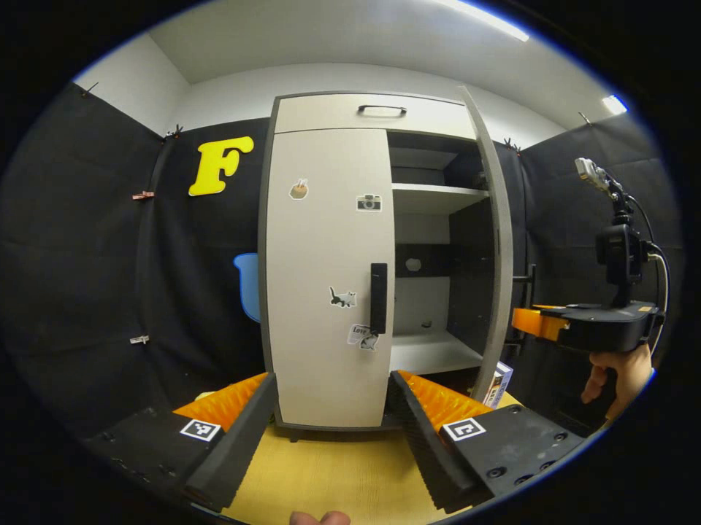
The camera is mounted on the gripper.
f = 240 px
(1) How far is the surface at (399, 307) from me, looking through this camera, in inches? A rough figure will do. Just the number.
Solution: 30
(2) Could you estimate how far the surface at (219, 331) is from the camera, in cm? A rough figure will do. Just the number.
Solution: 79
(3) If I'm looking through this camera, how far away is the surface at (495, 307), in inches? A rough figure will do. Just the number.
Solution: 16
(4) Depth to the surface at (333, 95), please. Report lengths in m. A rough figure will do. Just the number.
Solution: 0.45
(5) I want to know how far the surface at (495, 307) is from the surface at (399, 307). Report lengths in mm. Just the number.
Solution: 376
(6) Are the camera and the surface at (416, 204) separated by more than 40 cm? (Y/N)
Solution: Y
